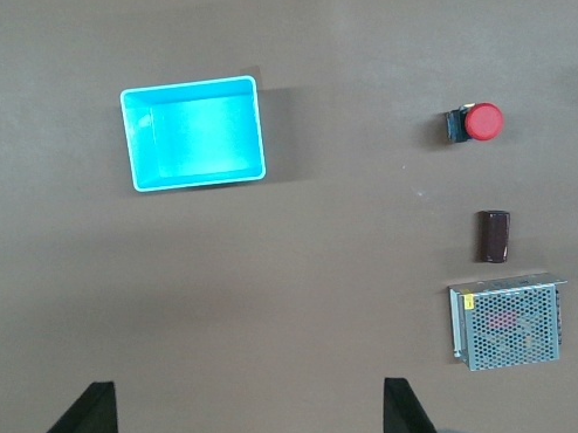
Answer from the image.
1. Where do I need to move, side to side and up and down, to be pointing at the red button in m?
About 0.220 m to the right and 0.138 m up.
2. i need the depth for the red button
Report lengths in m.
The camera is 0.468 m from the red button.
